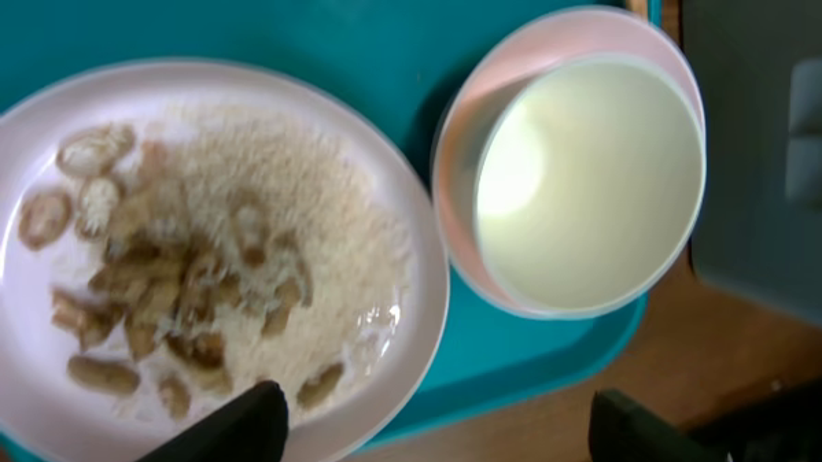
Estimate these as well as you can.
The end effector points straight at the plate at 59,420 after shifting 16 cm to the left and 7 cm down.
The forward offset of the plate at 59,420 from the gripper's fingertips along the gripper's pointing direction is 6 cm.
